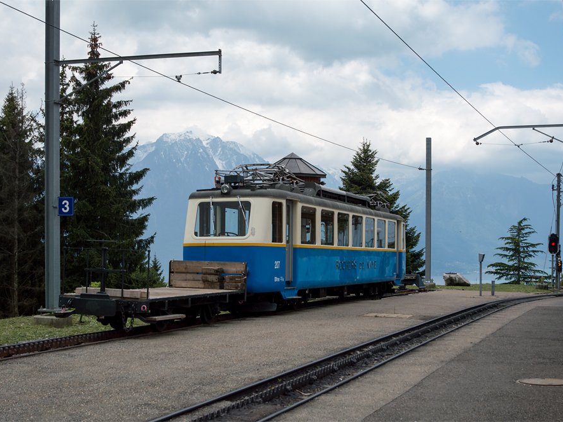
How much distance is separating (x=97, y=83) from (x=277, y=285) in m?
22.9

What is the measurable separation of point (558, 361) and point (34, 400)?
7248 mm

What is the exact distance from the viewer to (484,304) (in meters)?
21.3

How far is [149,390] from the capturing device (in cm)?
784

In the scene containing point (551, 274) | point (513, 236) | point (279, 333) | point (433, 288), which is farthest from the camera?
point (513, 236)

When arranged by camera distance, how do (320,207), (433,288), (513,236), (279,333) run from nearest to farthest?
1. (279,333)
2. (320,207)
3. (433,288)
4. (513,236)

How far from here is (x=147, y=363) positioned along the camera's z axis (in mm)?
9569

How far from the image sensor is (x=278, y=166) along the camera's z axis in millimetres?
17880

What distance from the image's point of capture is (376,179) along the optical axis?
43.9m

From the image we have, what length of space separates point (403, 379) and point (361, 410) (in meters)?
1.89

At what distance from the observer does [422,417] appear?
22.2 feet

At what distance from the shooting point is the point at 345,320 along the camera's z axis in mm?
15639

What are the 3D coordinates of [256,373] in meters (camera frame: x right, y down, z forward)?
(-0.33, 2.10, 8.98)

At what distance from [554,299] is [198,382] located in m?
23.3

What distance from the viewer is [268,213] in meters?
15.7

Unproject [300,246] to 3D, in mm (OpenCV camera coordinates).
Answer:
(460, 850, 16729)

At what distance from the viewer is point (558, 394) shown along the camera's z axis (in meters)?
7.81

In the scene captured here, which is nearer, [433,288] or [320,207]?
[320,207]

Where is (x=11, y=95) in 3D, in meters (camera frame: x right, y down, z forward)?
(-14.66, -6.31, 38.11)

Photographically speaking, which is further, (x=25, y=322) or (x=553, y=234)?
(x=553, y=234)

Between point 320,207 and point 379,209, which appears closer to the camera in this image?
point 320,207

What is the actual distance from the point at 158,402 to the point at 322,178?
42.2 metres

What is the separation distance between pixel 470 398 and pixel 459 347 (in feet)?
13.6
